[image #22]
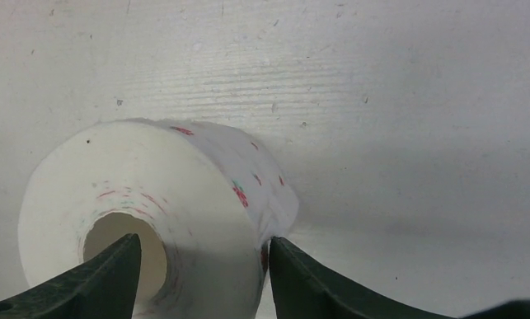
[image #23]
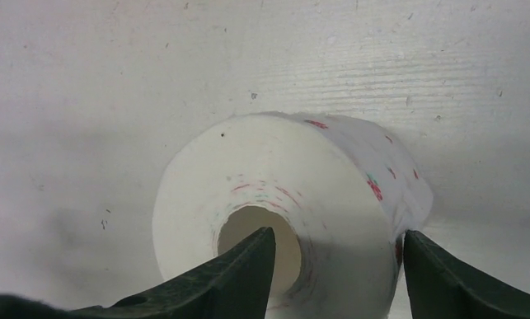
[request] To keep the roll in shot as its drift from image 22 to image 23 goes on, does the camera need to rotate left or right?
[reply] Right.
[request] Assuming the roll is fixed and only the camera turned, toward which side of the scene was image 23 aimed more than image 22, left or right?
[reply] Left.
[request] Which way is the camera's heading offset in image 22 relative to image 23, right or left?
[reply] Right.
